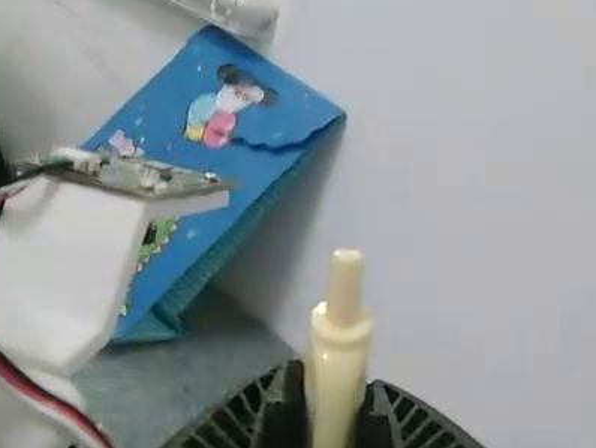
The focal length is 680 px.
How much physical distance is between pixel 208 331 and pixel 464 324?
0.218m

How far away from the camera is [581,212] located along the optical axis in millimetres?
419

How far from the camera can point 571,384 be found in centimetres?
42.9

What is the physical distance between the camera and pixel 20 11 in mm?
860

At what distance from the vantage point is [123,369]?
1.677 feet

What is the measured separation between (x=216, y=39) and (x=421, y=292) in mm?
295

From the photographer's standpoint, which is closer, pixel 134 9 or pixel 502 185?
pixel 502 185

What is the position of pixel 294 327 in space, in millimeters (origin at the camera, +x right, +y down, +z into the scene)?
(-3, 89, 582)

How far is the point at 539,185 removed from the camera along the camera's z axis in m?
0.437

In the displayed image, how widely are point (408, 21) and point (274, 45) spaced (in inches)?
5.19

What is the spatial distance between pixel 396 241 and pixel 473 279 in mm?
68

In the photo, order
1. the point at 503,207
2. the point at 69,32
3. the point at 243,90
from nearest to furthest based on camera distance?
the point at 503,207
the point at 243,90
the point at 69,32

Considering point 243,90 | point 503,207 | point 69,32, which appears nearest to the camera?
point 503,207

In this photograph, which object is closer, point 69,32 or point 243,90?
point 243,90

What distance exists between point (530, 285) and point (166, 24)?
429 millimetres

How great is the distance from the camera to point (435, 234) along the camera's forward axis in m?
0.488

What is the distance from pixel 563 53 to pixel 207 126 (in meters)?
0.294

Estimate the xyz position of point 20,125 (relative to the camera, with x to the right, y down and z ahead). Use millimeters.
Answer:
(-342, -121, 884)

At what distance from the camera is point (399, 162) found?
19.96 inches

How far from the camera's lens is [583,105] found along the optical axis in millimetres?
418

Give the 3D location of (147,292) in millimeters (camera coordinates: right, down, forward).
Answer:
(-118, 55, 546)

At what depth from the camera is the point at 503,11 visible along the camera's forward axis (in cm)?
45.6

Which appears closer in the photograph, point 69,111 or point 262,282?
point 262,282
